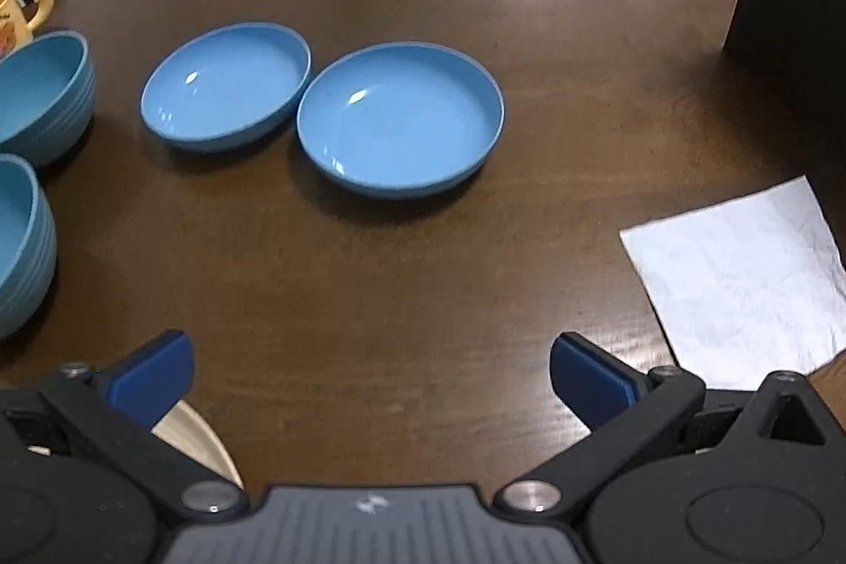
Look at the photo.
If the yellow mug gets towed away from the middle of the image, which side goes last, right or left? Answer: right
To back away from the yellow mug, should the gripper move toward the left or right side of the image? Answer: right
